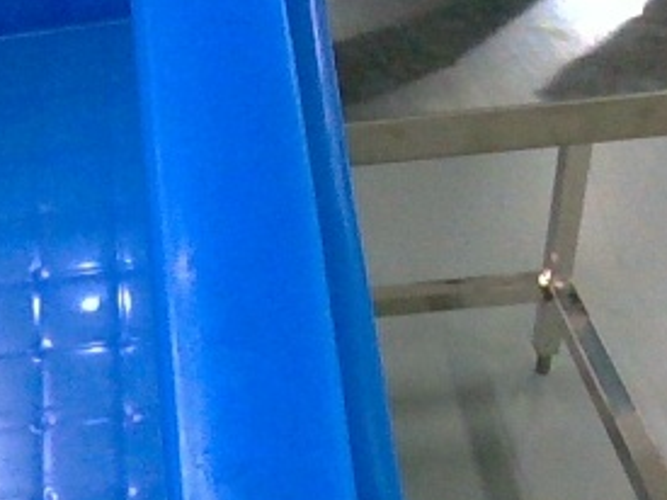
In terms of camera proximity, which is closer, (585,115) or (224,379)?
(224,379)

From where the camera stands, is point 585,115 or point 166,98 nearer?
point 166,98

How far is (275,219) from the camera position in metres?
0.087

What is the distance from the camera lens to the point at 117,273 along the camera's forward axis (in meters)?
0.263

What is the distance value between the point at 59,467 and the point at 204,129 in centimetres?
16.9

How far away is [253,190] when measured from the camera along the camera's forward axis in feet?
0.289

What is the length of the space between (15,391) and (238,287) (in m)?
0.182

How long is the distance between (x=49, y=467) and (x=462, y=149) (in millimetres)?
649

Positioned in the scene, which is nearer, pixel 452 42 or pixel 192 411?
pixel 192 411

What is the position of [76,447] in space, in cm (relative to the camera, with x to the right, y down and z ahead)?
(-6.5, 5.0, 23.8)

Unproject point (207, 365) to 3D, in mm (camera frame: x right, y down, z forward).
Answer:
(-10, 10, 79)

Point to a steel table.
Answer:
(617, 13)

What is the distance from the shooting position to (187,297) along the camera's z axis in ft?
0.271

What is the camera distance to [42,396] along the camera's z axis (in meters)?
0.245

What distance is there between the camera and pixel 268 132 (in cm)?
9.1

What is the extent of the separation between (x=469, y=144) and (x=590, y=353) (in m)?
0.576

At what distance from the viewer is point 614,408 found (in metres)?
1.233

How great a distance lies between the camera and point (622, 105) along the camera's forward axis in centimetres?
85.0
